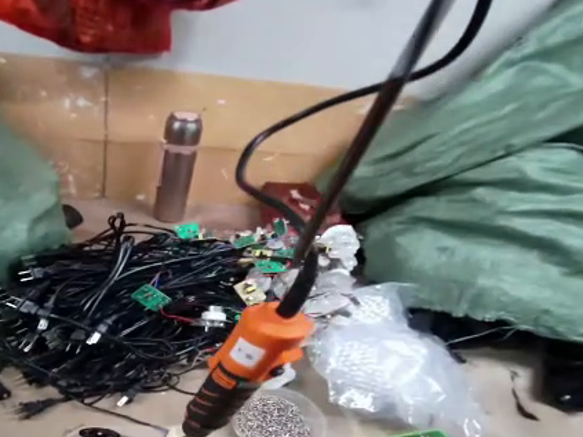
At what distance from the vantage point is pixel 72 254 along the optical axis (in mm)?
542

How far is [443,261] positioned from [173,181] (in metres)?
0.505

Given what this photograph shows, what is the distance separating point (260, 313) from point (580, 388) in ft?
2.448

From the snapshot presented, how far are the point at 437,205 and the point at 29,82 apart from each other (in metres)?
0.741

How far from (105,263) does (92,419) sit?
267 millimetres

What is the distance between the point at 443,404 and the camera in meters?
0.569

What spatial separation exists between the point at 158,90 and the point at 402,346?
0.684 m

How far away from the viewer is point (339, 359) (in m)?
0.561

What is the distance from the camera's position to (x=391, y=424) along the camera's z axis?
563mm

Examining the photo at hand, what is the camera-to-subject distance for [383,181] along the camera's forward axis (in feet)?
2.827

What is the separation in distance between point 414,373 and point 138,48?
0.736m

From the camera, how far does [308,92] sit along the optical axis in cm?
98.8

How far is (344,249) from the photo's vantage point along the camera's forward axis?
0.656 meters

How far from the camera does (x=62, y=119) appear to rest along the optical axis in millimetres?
827

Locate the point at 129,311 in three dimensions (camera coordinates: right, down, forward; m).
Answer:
(-0.196, 0.147, 0.499)

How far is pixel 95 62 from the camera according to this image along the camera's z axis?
0.793 m

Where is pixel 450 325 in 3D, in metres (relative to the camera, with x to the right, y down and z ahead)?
(0.268, 0.247, 0.804)

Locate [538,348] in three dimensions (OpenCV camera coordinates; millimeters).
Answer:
(405, 295, 805)
